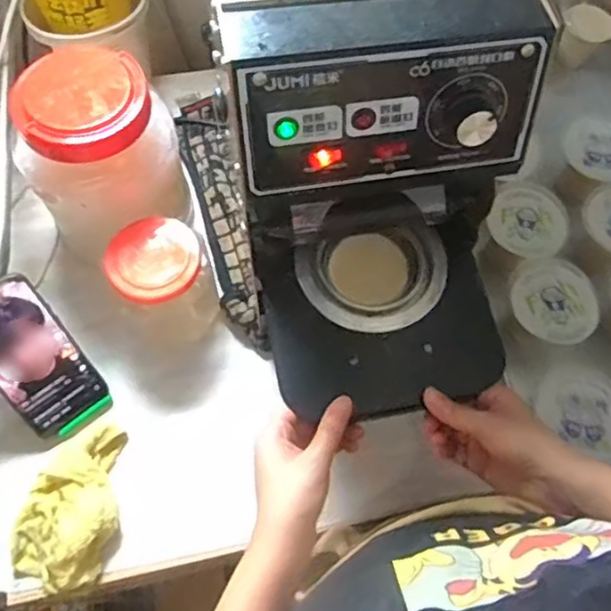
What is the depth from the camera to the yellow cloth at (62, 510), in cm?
61.1
